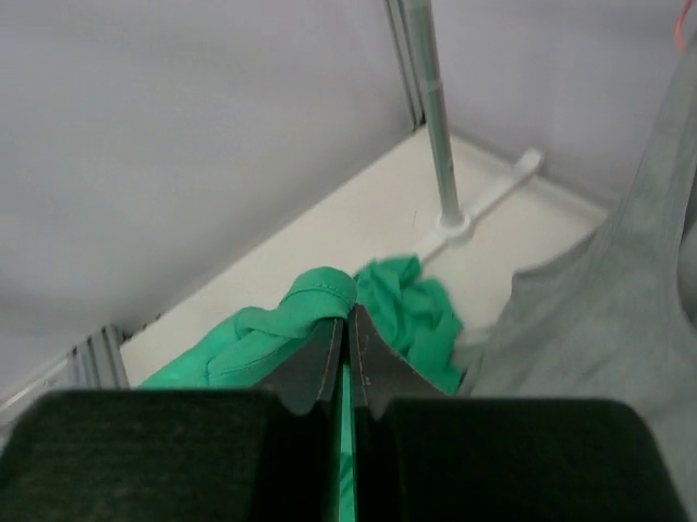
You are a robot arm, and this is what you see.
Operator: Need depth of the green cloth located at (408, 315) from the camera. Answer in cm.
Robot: It's roughly 53.8cm from the lens.
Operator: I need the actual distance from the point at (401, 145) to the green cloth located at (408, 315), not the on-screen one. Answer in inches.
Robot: roughly 16.4in
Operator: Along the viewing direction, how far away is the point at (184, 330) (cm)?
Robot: About 70.1cm from the camera.
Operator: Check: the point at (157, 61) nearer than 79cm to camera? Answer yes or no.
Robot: yes
